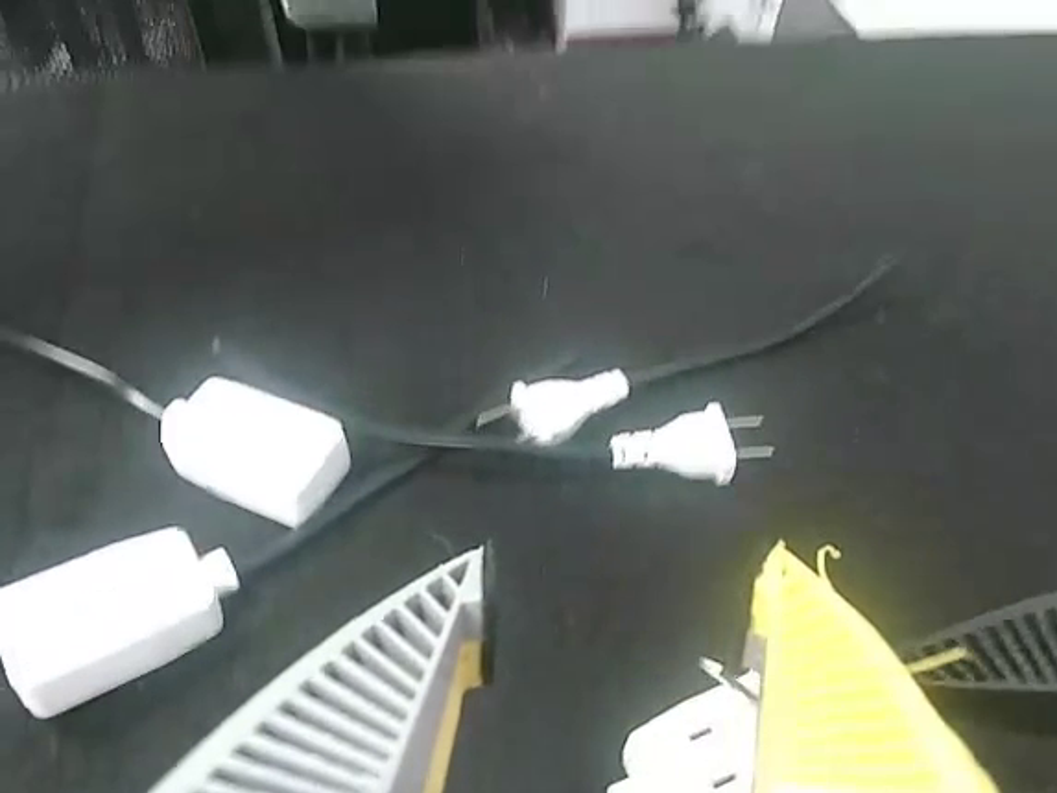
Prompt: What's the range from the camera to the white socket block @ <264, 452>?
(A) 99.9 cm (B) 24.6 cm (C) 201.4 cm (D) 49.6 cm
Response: (B) 24.6 cm

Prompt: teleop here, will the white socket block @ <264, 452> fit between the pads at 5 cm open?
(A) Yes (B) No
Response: (A) Yes

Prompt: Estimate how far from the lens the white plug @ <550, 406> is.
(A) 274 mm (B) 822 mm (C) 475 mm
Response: (A) 274 mm

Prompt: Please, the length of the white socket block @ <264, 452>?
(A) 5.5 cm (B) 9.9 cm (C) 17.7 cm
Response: (A) 5.5 cm

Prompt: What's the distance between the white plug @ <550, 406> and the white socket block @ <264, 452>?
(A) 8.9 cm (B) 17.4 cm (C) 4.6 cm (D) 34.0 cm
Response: (A) 8.9 cm

